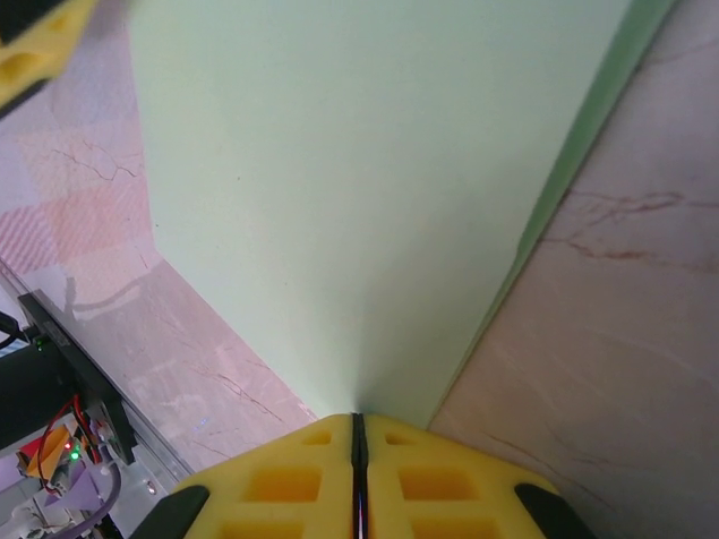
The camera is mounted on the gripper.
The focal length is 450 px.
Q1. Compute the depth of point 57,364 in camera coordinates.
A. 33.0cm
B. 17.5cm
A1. A

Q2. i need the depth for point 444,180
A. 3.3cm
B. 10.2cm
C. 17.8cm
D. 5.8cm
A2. D

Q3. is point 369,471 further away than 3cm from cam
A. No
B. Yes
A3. B

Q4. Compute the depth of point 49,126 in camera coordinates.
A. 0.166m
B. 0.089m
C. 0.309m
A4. A

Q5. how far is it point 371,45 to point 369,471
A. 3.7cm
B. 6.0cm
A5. B

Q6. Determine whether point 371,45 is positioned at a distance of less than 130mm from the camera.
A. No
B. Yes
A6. B

